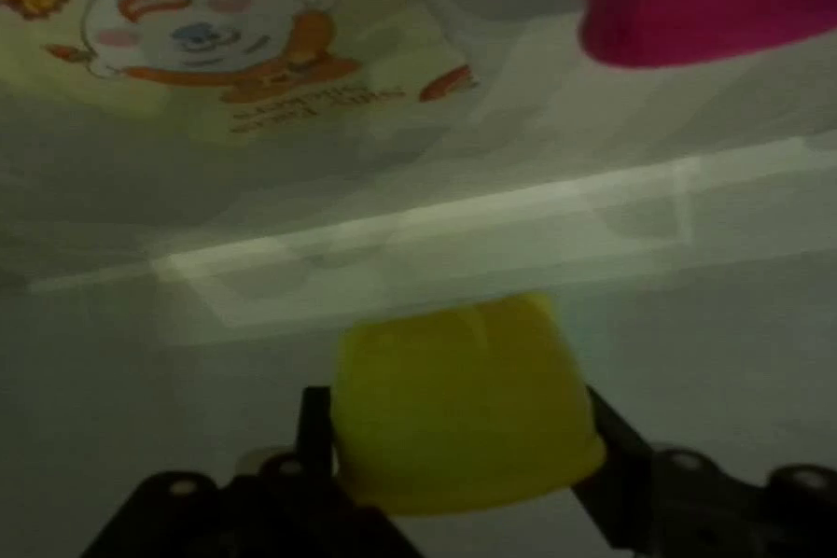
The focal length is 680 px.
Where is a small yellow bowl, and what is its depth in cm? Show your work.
Position in the image: (457, 391)
Edge pixels: (335, 434), (585, 386)
Apparent size = sqrt((585 - 335)^2 + (434 - 386)^2) = 255 px
Actual size: about 5.1 cm
Depth = focal length * actual size / apparent size = 680 * 5.1 / 255 = 13.6 cm
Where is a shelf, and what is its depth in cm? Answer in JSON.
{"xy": [6, 186], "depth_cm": 29.7}
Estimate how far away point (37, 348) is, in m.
0.666
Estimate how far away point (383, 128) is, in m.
0.277
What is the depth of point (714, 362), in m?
0.431
